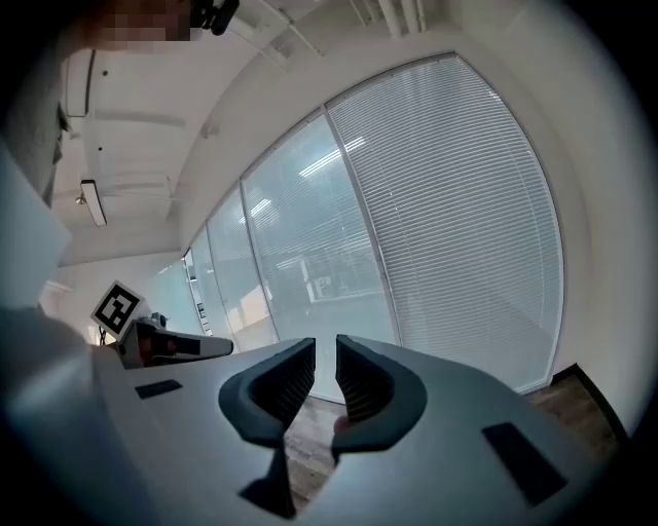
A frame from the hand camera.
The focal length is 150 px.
I'd like to know the distance between the surface at [260, 156] and the surface at [327, 350]. Round it. Tell me briefly.
6 ft or so.
In the actual world, the surface at [193, 326] is how far from the surface at [236, 274]? Round it. Tell me briefly.
Somewhere around 9 ft.
What depth does the camera see the surface at [202, 233] at? Round it. Answer in a sentence.
I'd say 7 ft.
Which one is closer up, the surface at [211, 300] or the surface at [260, 156]? Tell me briefly.
The surface at [260, 156], I think.
